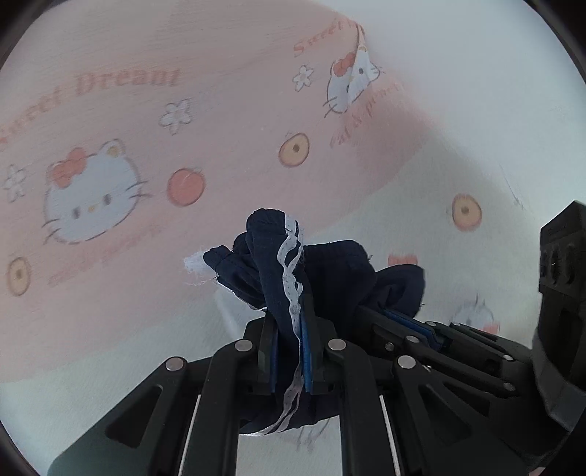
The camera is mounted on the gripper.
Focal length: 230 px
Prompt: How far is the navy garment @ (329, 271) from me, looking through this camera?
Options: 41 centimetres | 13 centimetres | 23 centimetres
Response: 13 centimetres

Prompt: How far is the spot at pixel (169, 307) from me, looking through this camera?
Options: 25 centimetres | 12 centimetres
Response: 25 centimetres

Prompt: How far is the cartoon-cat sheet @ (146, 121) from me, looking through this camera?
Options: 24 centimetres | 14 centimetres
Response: 24 centimetres

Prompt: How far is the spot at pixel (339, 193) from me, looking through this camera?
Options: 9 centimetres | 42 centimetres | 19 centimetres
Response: 42 centimetres

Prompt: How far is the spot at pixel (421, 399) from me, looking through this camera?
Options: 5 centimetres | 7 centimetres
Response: 5 centimetres

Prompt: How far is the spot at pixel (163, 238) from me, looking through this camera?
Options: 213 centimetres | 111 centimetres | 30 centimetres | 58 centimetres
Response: 30 centimetres

